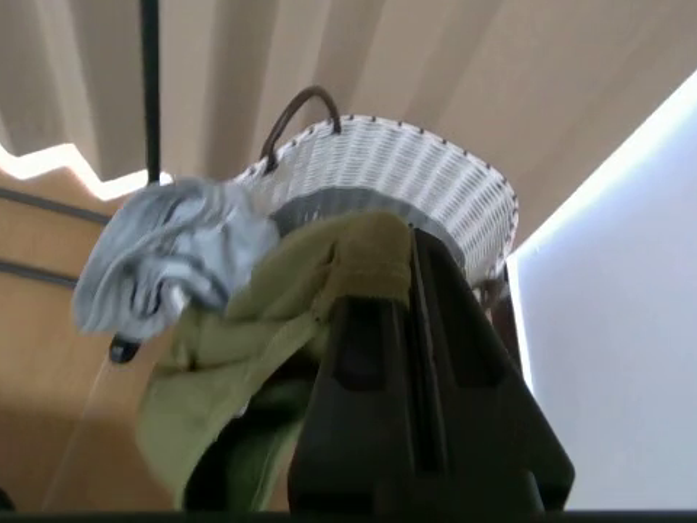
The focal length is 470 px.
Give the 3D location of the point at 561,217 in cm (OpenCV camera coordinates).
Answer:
(44.0, -9.1, 95.8)

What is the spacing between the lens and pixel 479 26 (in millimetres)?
753

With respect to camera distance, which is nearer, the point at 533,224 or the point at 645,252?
the point at 645,252

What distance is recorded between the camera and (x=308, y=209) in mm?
805

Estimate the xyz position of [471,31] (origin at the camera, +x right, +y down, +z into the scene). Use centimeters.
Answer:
(20.1, -37.6, 76.1)

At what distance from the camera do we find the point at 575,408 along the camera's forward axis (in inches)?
33.83

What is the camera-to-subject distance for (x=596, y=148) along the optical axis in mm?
897

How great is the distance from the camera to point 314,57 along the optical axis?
798mm

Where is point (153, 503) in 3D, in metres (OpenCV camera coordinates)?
(-0.302, 0.374, 0.733)

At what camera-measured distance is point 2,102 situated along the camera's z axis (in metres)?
0.835

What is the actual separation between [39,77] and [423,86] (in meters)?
0.671

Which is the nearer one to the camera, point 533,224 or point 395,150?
point 395,150

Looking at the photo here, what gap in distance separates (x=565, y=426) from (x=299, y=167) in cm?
68.7

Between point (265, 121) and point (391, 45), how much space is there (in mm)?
278

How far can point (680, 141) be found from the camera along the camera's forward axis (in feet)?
2.300

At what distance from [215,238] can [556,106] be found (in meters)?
0.705

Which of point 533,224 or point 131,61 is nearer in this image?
point 131,61

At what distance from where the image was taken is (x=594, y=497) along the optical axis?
0.794m

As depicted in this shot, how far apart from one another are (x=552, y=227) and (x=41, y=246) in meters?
0.995

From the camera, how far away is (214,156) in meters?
0.975

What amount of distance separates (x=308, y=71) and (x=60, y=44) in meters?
0.418
